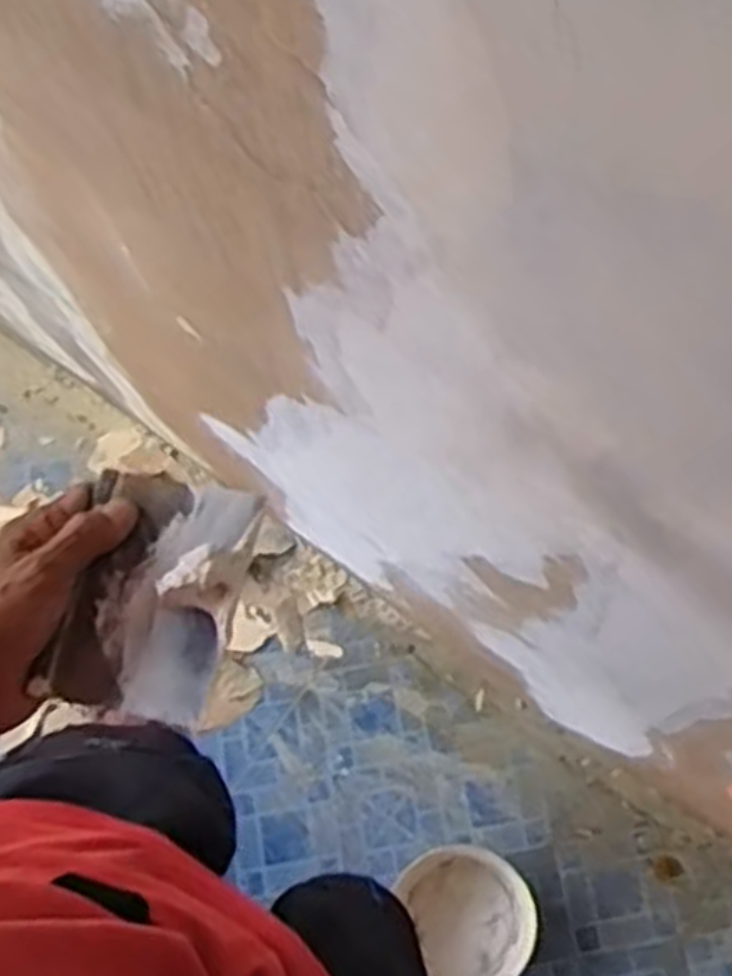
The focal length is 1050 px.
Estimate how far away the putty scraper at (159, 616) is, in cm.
51.3
